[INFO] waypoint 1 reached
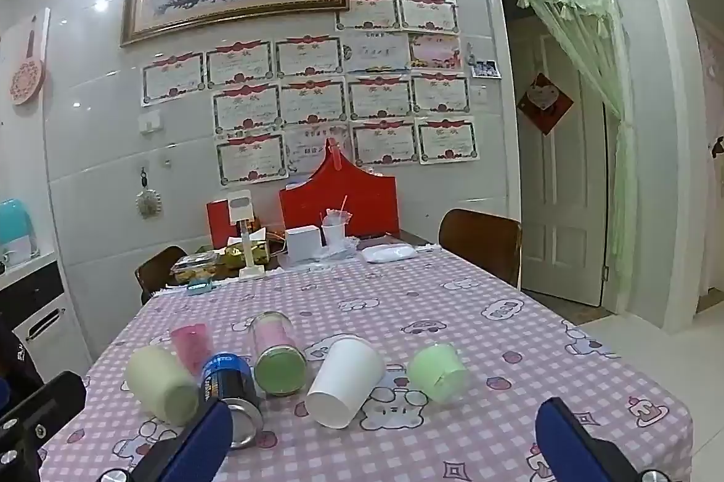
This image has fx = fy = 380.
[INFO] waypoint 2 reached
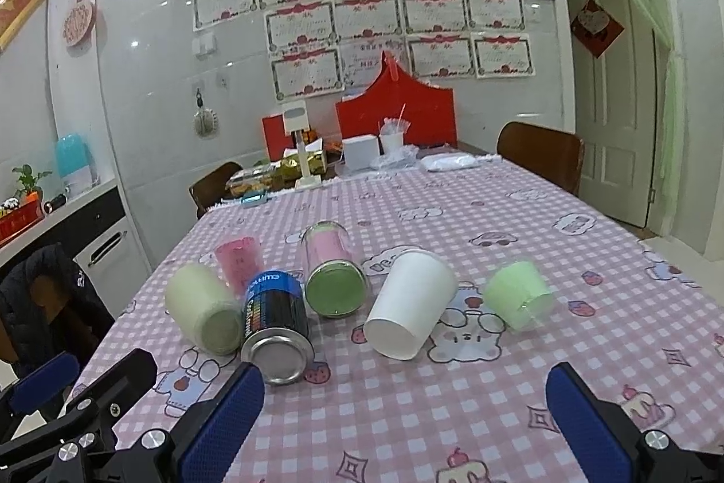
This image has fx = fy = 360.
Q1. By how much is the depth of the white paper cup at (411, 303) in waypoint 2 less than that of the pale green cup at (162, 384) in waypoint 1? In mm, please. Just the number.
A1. 66

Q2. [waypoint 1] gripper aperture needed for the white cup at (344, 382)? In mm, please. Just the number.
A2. 62

